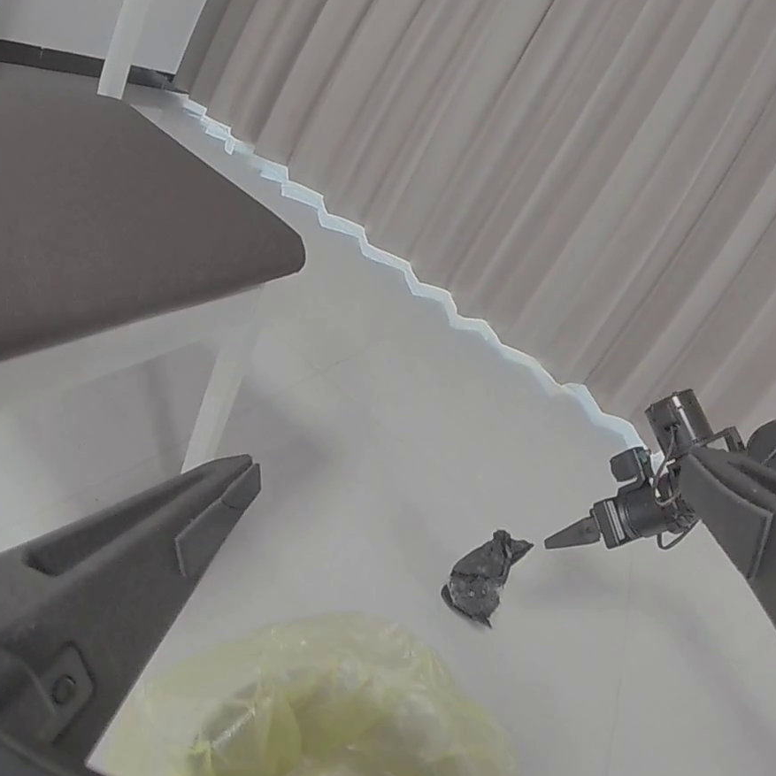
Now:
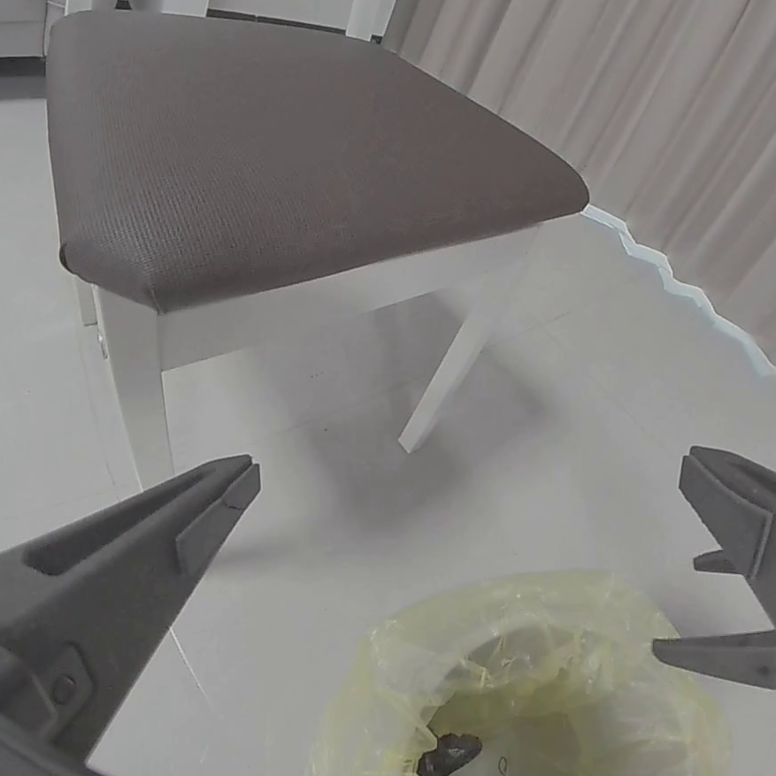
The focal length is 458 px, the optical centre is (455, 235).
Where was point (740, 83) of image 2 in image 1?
[513, 129]
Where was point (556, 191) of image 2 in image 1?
[265, 256]
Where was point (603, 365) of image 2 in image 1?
[383, 405]
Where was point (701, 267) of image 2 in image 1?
[482, 301]
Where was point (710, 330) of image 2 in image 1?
[495, 359]
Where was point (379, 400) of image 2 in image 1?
[149, 462]
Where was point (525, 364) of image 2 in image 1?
[302, 411]
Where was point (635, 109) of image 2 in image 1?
[417, 153]
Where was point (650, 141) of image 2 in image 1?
[431, 183]
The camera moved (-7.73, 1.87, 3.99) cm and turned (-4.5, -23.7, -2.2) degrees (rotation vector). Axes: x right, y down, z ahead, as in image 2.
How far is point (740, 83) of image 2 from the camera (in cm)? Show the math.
Match in image 1: (513, 129)
Lens distortion: too large to triangulate
Depth: about 118.9 cm
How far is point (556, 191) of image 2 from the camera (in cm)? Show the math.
Match in image 1: (265, 256)
Lens distortion: too large to triangulate
Depth: about 35.4 cm
